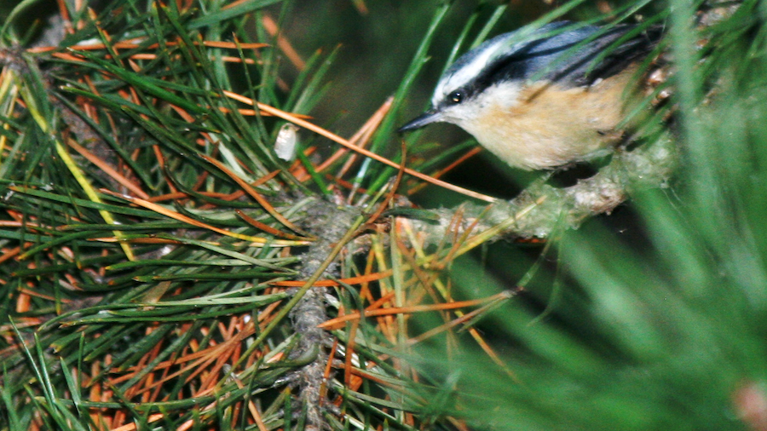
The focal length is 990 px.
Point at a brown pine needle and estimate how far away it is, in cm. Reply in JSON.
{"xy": [354, 146], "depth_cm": 33.2}
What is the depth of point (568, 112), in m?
0.435
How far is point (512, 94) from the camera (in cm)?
46.2
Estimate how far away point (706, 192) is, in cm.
21.5
